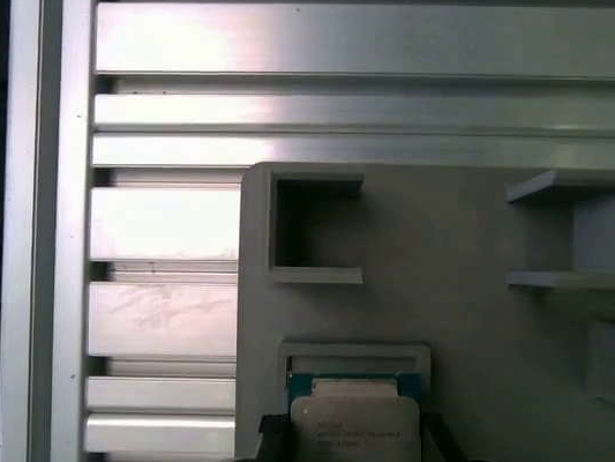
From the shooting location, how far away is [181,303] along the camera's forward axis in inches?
7.61

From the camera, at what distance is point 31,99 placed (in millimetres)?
201

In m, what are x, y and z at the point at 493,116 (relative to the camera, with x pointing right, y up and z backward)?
(0.079, 0.049, -0.193)

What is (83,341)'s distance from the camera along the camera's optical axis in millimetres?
194

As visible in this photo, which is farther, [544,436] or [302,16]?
[302,16]

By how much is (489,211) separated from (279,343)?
0.098 m

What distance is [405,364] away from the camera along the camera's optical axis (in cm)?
16.6

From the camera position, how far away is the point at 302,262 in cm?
18.4

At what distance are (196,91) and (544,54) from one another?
0.489ft

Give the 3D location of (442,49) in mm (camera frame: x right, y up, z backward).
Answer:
(57, 77, -195)

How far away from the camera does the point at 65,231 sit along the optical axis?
19.7 cm

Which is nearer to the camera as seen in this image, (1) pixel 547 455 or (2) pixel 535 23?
(1) pixel 547 455

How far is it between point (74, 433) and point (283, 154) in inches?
5.76

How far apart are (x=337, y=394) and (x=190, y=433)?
0.077 meters

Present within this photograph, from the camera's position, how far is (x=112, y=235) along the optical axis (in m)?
0.197

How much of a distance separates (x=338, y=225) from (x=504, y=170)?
71 millimetres

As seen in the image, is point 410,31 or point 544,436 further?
point 410,31

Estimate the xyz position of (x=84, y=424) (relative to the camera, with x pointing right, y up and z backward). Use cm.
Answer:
(-9.4, -8.1, -19.2)

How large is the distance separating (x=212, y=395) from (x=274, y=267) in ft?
0.255

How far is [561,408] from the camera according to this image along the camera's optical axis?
0.175m

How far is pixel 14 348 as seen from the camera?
0.194 meters
